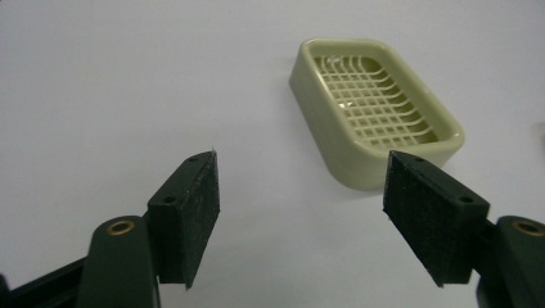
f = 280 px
The spot at pixel [460, 194] is how far from the camera? Tell me briefly.
Answer:
72 mm or so.
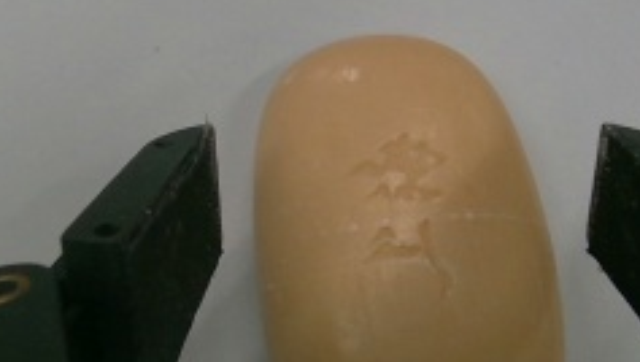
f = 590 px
The spot at pixel [33, 203] is how far from the camera? Tell me briefly.
Answer:
135 mm or so.
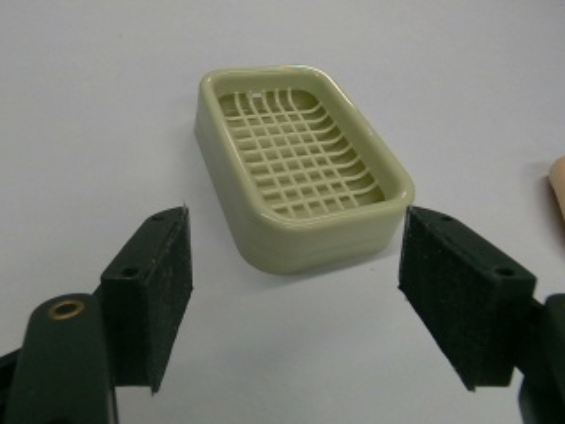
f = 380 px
The spot at pixel [129, 76] is how far from the camera? Tell me briefly.
Answer:
255 mm or so.
